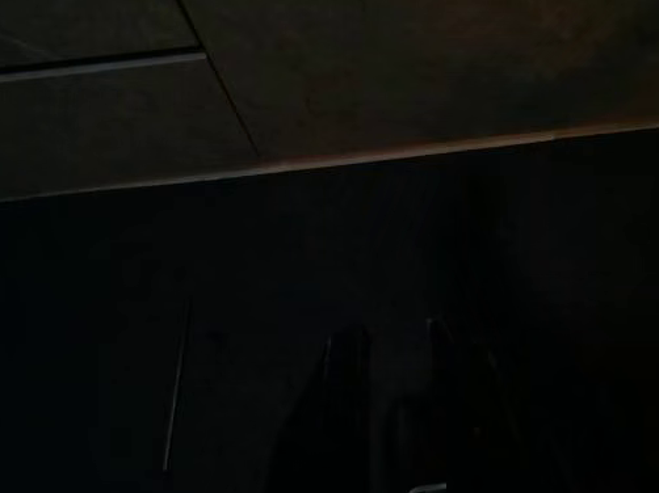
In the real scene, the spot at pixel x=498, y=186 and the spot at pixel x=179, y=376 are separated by 19 inches, point to point.
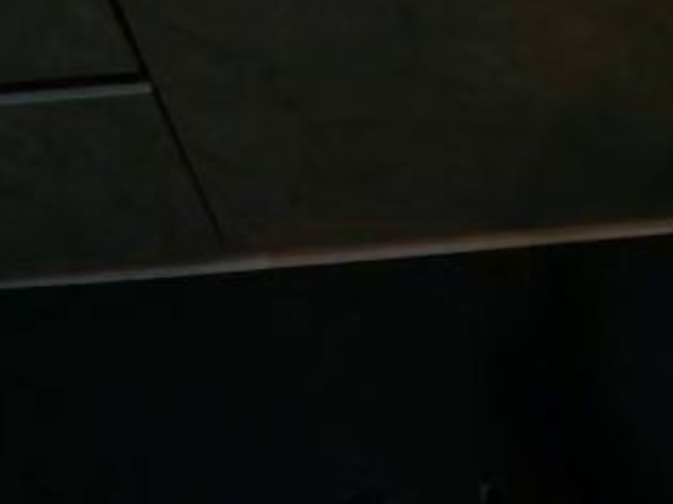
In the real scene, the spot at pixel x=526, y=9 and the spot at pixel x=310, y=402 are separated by 15 inches, point to point.
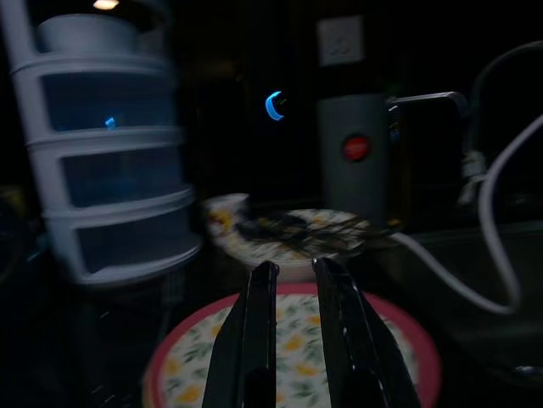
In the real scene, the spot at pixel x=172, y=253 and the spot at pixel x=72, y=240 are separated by 6 inches, point to point.
